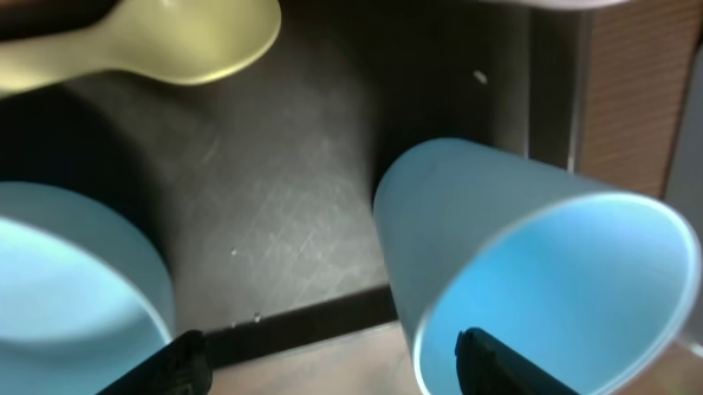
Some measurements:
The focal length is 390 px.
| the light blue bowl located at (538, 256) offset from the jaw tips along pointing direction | 43 mm |
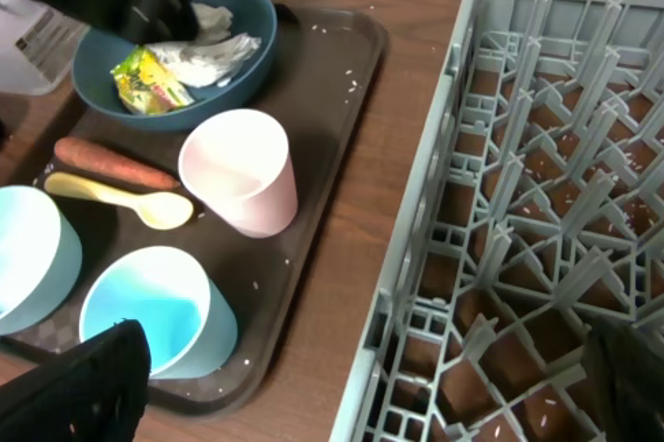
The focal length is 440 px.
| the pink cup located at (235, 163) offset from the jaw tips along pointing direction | 250 mm |
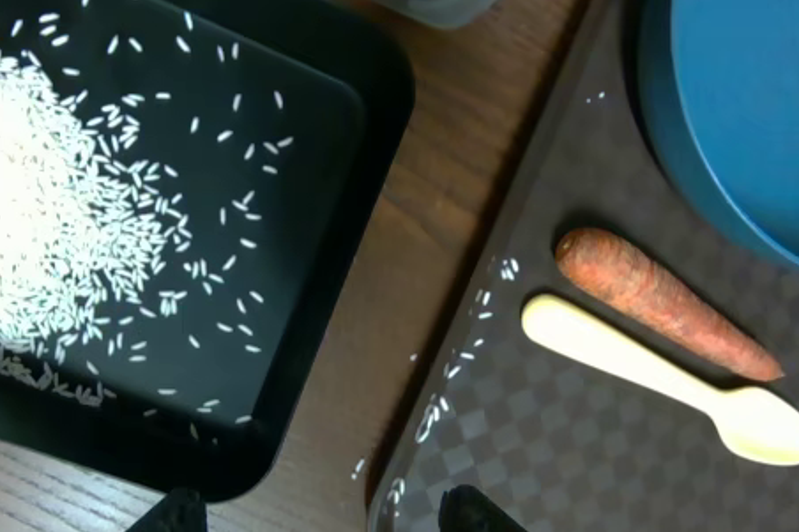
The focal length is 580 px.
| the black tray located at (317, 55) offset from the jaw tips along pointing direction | 188 mm |
